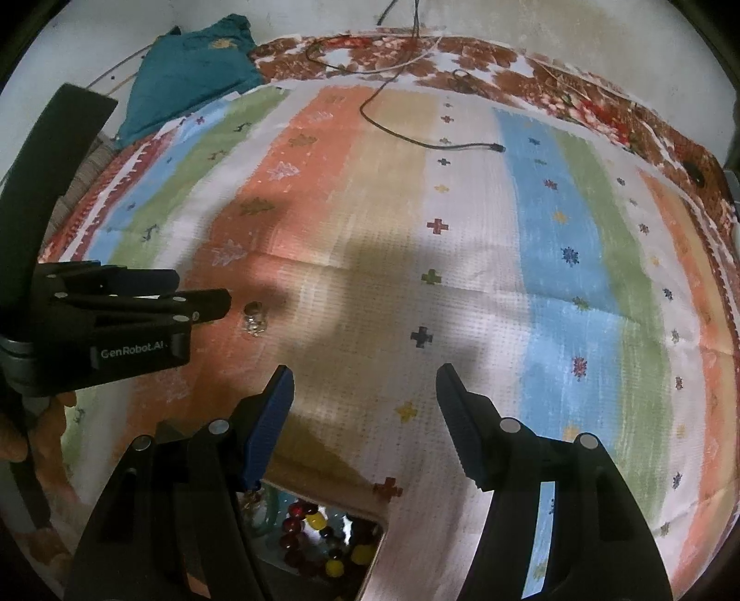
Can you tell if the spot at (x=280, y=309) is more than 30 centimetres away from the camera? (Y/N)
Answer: N
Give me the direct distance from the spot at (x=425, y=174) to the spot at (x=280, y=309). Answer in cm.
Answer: 21.5
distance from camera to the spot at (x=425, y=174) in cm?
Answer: 29.5
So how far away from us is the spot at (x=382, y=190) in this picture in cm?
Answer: 28.5
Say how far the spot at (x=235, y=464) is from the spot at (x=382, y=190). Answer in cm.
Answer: 28.1
